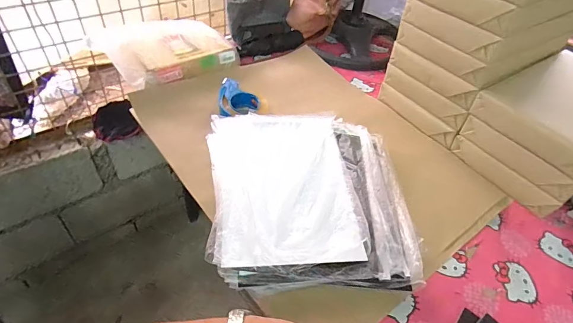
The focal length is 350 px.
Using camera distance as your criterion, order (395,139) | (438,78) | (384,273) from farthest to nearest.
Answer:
(395,139) → (438,78) → (384,273)

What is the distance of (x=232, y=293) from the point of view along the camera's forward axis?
4.784 feet

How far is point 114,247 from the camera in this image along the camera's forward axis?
53.58 inches

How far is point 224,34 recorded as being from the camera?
1.240 meters

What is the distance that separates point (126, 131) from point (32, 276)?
602 millimetres

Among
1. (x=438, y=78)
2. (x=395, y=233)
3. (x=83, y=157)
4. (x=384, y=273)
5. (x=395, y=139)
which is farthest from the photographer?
(x=83, y=157)

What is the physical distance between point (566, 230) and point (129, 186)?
4.328 feet

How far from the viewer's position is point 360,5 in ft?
4.021

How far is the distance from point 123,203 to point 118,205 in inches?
0.65

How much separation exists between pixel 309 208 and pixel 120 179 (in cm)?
87.5

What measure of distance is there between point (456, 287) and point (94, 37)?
1.085m

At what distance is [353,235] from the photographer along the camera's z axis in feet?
2.105

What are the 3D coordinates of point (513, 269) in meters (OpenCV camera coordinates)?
(0.443, 0.210, 0.688)

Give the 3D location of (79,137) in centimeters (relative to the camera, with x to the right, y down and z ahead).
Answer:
(-66.9, -7.7, 113.5)

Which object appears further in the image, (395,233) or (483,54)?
(483,54)

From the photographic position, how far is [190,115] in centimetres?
91.0

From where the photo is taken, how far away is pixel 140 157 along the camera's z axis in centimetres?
127.8

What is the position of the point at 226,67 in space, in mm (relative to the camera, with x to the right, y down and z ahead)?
(-181, -282, 1056)

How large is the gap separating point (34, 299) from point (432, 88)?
1468 millimetres

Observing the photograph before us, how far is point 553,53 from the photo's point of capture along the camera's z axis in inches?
36.55

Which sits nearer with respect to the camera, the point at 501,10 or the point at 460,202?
the point at 501,10

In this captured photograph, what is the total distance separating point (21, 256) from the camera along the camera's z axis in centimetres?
116.7

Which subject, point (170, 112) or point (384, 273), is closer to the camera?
point (384, 273)
